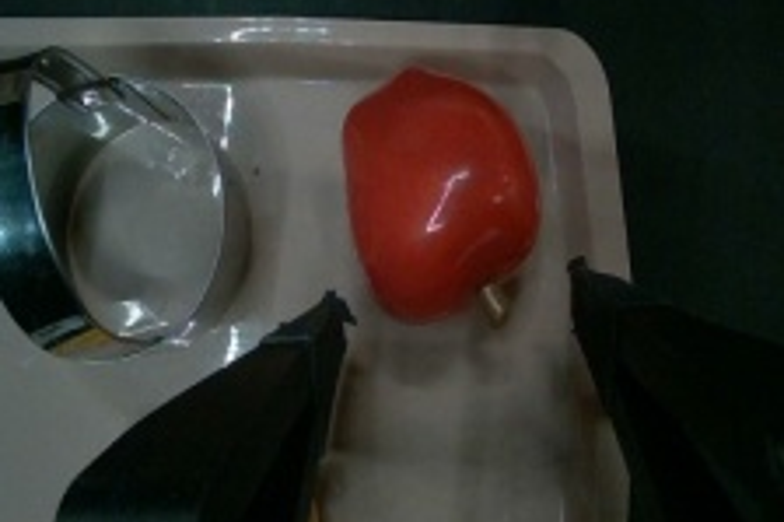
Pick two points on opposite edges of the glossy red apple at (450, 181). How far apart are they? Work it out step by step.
Actual size ≈ 4.7 cm
Edge pixels: (354, 229), (523, 145)
Apparent size = √((523 - 354)² + (229 - 145)²) = 189 px
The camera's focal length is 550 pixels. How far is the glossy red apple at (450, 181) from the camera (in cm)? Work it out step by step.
Distance = focal length · actual size / apparent size = 550 · 4.7 / 189 = 13.7 cm
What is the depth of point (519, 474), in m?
0.186
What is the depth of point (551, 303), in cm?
19.1
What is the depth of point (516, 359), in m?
0.189
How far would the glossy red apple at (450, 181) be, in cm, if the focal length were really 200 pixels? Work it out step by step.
Distance = focal length · actual size / apparent size = 200 · 4.7 / 189 = 5.0 cm
